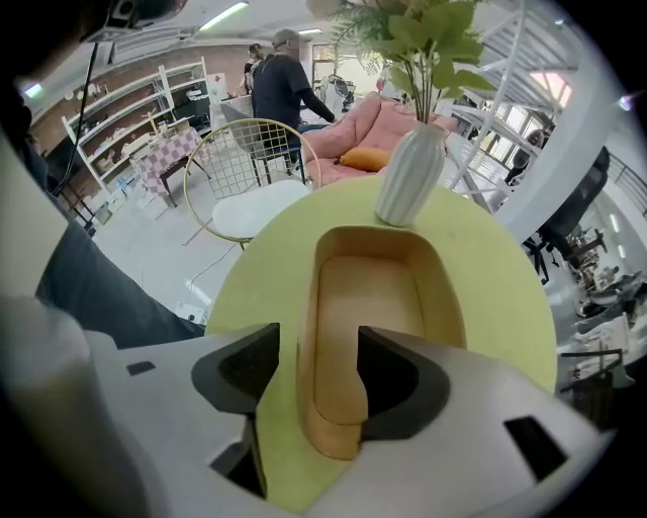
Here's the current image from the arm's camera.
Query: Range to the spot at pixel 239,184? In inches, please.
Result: 58.5 inches
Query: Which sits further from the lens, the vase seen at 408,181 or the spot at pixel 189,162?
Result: the spot at pixel 189,162
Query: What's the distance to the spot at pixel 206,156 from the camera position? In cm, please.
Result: 131.1 centimeters
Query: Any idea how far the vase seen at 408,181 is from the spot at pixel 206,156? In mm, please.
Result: 2053 millimeters
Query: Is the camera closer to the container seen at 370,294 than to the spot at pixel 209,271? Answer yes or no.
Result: yes
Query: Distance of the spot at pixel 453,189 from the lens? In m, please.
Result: 0.917 meters
